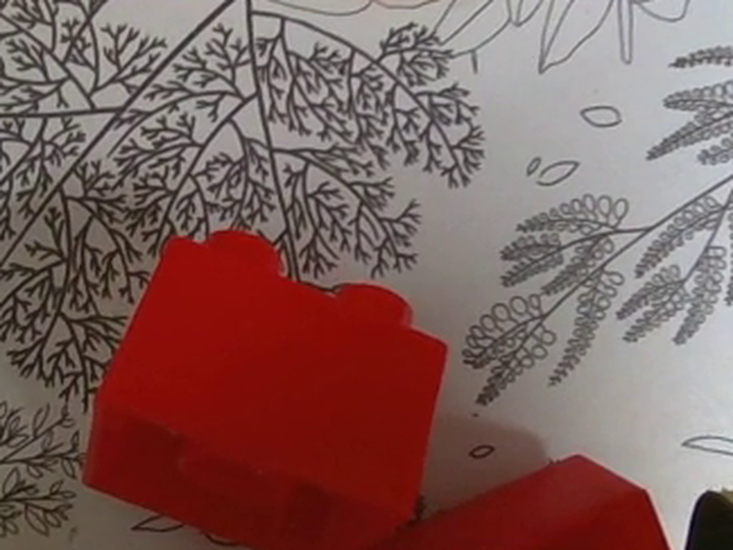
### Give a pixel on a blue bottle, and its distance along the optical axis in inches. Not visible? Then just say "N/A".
N/A

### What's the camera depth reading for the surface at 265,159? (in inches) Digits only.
4.6

